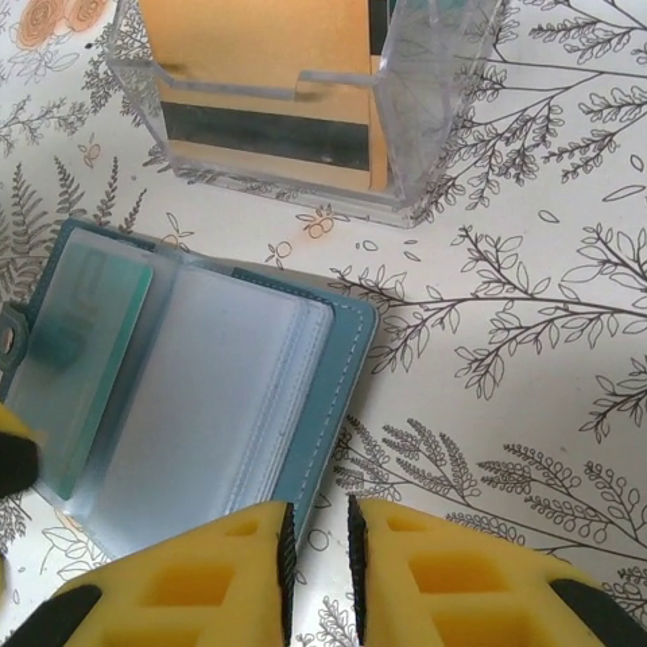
Input: Relative to the gripper's current aim, how far over and up or down is the orange-brown card located at (258, 68)?
Output: left by 1.7 centimeters; up by 7.5 centimeters
Input: is the gripper right of the card holder located at (204, 384)
(yes/no)
Output: yes
Input: how far ahead along the gripper direction is the orange-brown card located at (258, 68)
Output: ~10.1 centimeters
